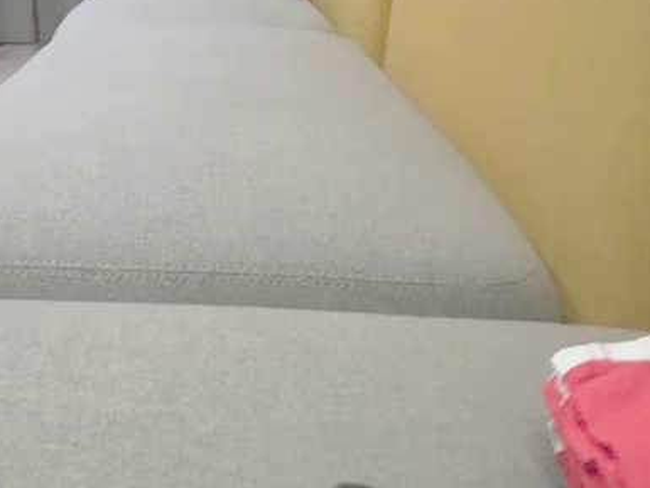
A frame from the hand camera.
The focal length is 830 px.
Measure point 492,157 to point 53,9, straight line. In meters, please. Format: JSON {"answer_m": 3.103}
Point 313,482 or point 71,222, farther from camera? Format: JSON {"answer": "point 71,222"}
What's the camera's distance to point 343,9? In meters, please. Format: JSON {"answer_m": 2.028}
